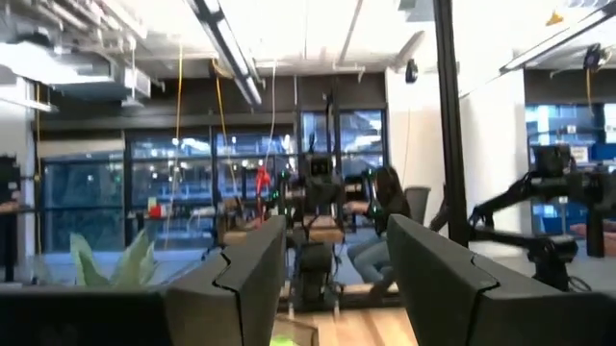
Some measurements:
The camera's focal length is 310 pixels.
[INFO] pixel (184, 16) depth (m): 3.5
[INFO] pixel (181, 193) range from camera (m): 4.9
[INFO] pixel (58, 155) observed depth (m): 5.0
[INFO] sensor-to-pixel (82, 223) distance (m): 4.9
[INFO] closer to camera (pixel (491, 69) vs pixel (536, 91)): pixel (491, 69)
